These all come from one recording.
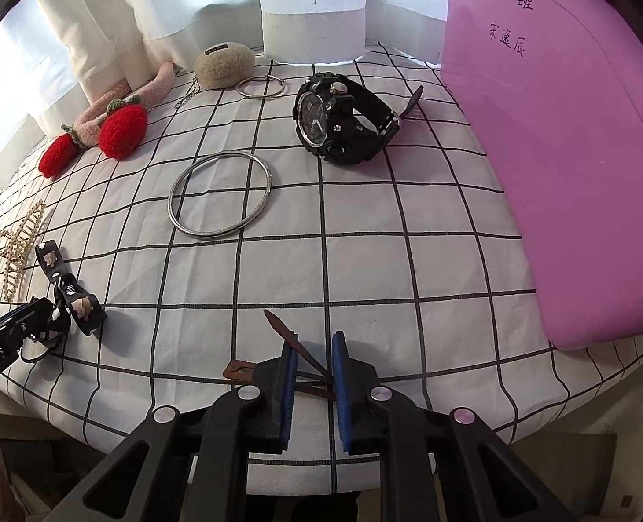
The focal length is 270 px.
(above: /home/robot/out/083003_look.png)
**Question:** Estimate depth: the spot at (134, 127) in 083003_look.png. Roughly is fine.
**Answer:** That's 7 inches.

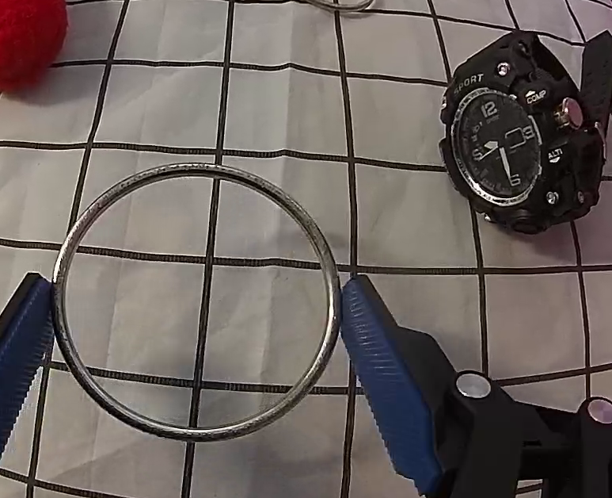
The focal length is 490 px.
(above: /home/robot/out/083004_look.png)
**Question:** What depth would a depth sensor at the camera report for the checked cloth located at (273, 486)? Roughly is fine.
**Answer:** It's about 5 inches away.

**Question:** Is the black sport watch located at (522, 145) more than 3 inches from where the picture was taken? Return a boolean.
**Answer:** true

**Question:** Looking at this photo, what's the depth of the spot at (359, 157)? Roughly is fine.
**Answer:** Looks like 7 inches.

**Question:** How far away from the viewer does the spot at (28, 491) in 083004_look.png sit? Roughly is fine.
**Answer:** That's 5 inches.

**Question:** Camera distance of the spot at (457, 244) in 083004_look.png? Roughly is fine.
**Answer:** Its depth is about 7 inches.

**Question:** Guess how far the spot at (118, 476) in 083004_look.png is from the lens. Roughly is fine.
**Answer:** The camera is 5 inches from the spot at (118, 476) in 083004_look.png.

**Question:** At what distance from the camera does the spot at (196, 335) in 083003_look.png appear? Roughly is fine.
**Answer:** 5 inches, roughly.

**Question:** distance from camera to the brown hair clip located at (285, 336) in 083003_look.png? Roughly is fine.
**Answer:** Depth: 5 inches.

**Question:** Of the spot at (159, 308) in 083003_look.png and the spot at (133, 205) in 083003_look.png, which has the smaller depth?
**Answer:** The spot at (159, 308) in 083003_look.png.

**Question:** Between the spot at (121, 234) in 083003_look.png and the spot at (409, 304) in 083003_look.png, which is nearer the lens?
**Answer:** Pretty sure it's the spot at (409, 304) in 083003_look.png.

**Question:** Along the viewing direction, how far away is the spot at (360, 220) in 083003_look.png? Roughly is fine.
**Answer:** Approximately 6 inches.

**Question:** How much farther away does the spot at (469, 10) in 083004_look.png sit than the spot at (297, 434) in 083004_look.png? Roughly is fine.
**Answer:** The spot at (469, 10) in 083004_look.png is 3 inches farther back.

